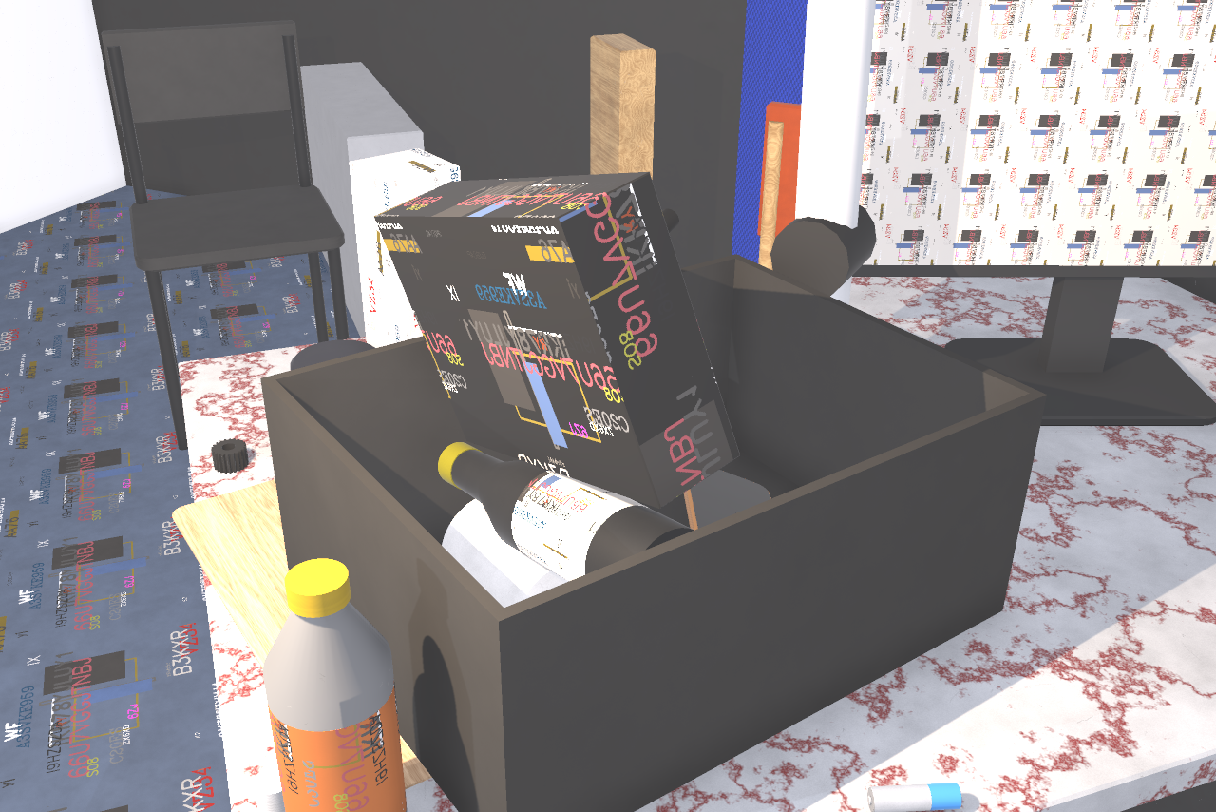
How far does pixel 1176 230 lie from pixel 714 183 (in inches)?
96.05

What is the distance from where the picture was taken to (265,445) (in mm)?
1025

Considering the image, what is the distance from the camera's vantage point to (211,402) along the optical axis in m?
1.094

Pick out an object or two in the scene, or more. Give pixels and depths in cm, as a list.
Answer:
- box (564, 328): 61.5 cm
- battery (914, 798): 66.0 cm

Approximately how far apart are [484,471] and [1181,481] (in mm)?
595

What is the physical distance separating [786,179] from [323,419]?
149.6cm

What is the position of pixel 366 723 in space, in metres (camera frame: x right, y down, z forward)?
(-0.119, 0.156, 0.583)

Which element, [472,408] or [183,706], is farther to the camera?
[183,706]

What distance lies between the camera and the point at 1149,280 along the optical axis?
137.8cm

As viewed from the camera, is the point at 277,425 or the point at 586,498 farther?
the point at 277,425

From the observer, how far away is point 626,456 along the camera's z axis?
62.9 centimetres

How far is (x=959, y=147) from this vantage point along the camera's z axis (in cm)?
102.6

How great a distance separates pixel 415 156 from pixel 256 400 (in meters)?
0.269

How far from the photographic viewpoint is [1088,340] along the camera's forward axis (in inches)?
44.32

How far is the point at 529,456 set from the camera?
73.5 cm

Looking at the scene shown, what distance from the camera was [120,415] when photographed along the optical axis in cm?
282.9

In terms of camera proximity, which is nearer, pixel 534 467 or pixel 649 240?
pixel 649 240

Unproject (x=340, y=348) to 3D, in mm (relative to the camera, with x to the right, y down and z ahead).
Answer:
(-252, -54, 1118)
